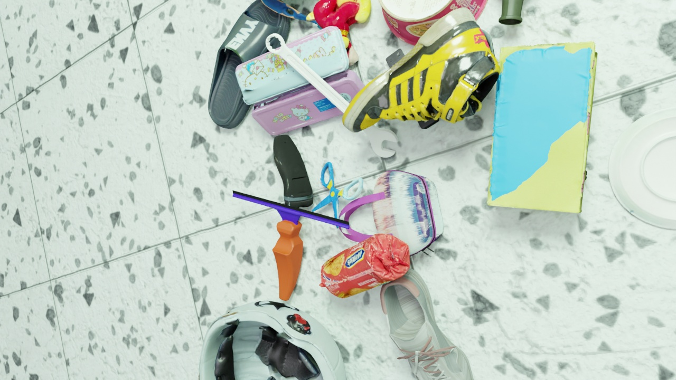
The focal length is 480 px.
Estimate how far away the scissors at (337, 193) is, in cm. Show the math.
Opposite edges: (329, 161), (315, 212)
Actual span parallel to the image plane ≈ 9.0 cm
Span in pixels = √((329 - 315)² + (212 - 161)²) = 53 px
Depth = focal length · actual span / span in pixels = 480 · 9.0 / 53 = 81.5 cm
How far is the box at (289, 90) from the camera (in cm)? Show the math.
Opposite edges: (244, 102), (348, 58)
Actual span parallel to the image plane ≈ 19.1 cm
Span in pixels = √((348 - 244)² + (102 - 58)²) = 113 px
Depth = focal length · actual span / span in pixels = 480 · 19.1 / 113 = 81.1 cm
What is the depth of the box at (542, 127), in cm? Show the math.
Opposite edges: (549, 44), (535, 209)
Actual span parallel to the image plane ≈ 22.5 cm
Span in pixels = √((549 - 535)² + (209 - 44)²) = 166 px
Depth = focal length · actual span / span in pixels = 480 · 22.5 / 166 = 65.1 cm
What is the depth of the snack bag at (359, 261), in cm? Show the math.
Opposite edges: (320, 283), (409, 249)
Actual span parallel to the image plane ≈ 15.1 cm
Span in pixels = √((409 - 320)² + (283 - 249)²) = 95 px
Depth = focal length · actual span / span in pixels = 480 · 15.1 / 95 = 76.3 cm
